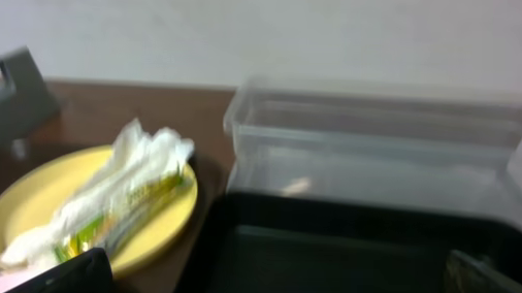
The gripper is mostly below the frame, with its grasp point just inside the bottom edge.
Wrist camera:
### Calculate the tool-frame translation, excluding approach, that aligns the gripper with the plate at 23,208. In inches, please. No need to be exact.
left 10 inches and down 4 inches

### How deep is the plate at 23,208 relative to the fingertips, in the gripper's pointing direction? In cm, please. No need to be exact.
about 20 centimeters

